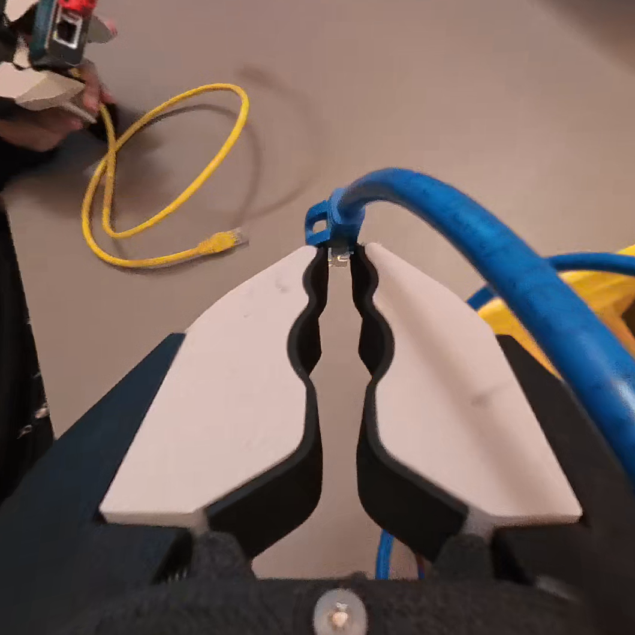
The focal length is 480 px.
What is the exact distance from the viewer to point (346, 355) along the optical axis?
349mm

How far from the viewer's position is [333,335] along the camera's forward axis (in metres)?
0.355

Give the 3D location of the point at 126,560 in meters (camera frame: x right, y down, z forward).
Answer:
(-0.023, 0.029, 0.062)

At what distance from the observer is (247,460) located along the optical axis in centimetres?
7.3

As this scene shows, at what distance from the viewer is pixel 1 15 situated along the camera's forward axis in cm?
36.9

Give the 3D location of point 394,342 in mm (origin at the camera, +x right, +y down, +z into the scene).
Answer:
(15, 4, 93)

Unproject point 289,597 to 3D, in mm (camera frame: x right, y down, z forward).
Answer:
(-3, 30, 54)

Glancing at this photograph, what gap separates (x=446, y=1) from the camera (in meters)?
0.405

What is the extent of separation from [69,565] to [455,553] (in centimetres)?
4.7

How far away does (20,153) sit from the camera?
473 mm

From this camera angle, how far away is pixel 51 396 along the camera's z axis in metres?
0.413

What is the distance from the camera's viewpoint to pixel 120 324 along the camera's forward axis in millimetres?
412

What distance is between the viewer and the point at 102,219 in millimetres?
428
